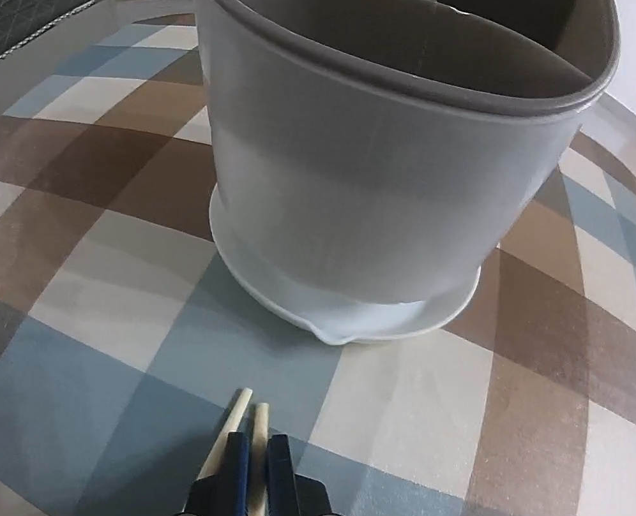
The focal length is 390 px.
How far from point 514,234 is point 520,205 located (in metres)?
0.121

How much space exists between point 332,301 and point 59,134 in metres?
0.208

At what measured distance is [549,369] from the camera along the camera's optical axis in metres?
0.155

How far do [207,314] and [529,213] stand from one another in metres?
0.197

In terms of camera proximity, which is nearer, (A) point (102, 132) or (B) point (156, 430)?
(B) point (156, 430)

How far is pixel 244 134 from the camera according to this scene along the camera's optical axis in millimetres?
89

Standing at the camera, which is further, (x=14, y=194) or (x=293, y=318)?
(x=14, y=194)

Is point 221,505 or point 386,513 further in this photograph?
point 386,513

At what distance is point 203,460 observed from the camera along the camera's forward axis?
0.360 ft

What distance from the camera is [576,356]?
0.535ft

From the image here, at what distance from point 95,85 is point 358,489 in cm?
30.9

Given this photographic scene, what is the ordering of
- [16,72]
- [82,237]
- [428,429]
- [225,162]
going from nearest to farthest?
1. [225,162]
2. [428,429]
3. [82,237]
4. [16,72]

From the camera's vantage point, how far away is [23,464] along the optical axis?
9.4cm

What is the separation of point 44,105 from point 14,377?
0.220 meters

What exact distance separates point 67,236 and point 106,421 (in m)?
0.093

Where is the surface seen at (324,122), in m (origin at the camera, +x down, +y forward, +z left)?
(-0.027, 0.074, -0.002)

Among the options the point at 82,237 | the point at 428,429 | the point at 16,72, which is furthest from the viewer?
the point at 16,72

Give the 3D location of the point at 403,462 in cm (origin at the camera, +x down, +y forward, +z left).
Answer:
(6.8, 12.0, -3.2)

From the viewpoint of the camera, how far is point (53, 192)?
0.569 ft

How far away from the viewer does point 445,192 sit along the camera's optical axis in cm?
8.2

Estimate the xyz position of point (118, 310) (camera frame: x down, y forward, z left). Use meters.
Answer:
(0.018, 0.138, 0.077)

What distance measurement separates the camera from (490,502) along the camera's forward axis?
11.5 cm

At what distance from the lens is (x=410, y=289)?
11.7cm
